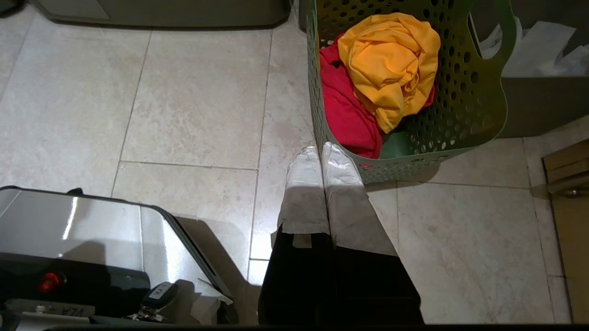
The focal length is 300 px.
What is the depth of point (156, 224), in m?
0.423
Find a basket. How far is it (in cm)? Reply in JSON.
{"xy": [461, 122], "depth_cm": 53.7}
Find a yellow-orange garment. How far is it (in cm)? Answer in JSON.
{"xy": [389, 45], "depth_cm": 56.0}
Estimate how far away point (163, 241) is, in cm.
41.6
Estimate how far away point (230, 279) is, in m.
0.642
